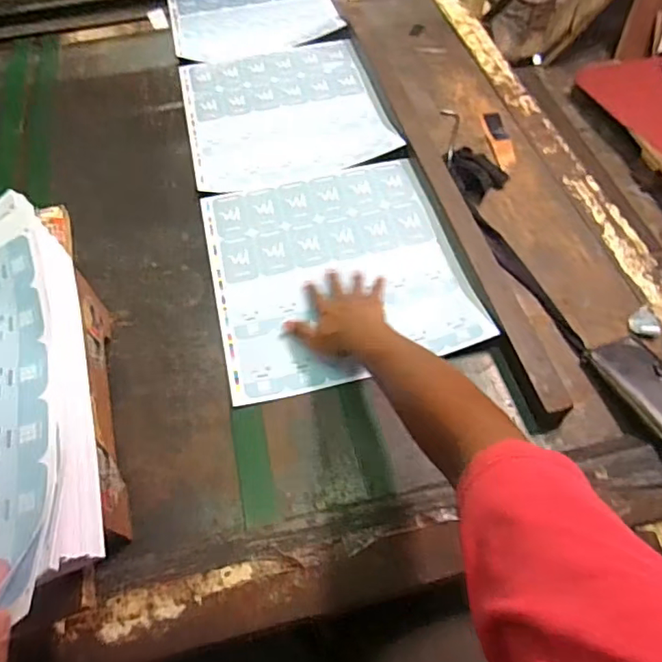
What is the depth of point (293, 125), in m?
1.002
